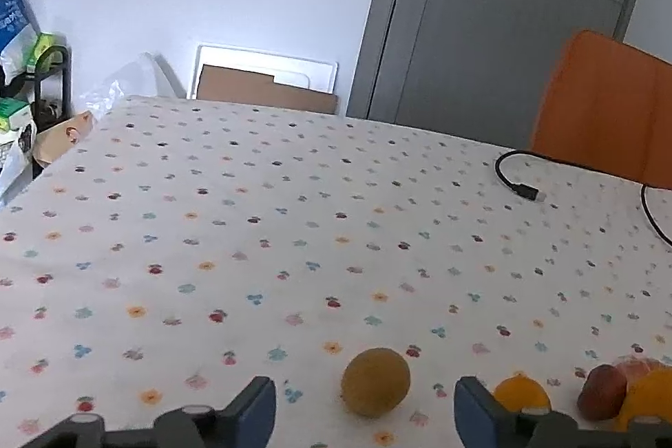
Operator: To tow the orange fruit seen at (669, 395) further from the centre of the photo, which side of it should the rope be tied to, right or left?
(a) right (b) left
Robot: (a) right
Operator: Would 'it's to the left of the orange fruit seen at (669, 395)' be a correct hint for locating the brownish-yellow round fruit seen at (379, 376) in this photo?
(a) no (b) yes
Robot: (b) yes
